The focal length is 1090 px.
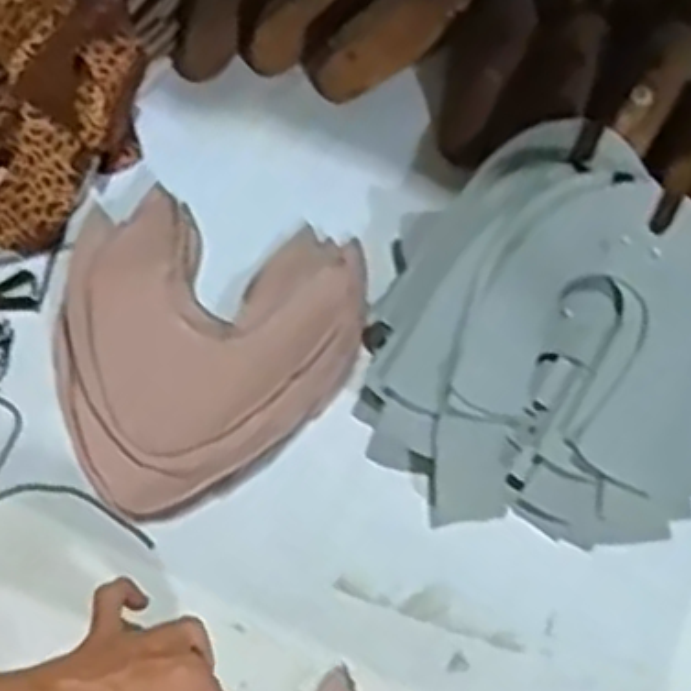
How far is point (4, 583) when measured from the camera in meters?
0.640

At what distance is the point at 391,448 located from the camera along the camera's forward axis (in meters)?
0.701

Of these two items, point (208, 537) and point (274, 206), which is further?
point (274, 206)

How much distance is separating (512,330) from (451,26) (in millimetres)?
251

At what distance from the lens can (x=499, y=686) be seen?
66.5 cm

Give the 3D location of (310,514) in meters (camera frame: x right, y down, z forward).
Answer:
(-0.022, 0.107, 0.686)

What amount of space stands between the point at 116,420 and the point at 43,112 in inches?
8.00

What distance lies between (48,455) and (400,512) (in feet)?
0.747

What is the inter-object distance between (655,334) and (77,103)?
0.387 meters

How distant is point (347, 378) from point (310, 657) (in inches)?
7.20

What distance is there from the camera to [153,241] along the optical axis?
0.711m

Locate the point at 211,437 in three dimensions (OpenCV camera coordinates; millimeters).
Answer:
(-84, 58, 679)

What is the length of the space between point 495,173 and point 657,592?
285 millimetres

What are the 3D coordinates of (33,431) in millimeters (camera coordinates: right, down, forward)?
(-201, 55, 683)

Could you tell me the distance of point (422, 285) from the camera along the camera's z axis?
2.326 ft

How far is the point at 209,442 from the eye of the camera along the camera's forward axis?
2.225 ft

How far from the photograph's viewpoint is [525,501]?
0.698 meters

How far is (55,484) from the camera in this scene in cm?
67.2

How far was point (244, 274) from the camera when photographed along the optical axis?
29.23 inches
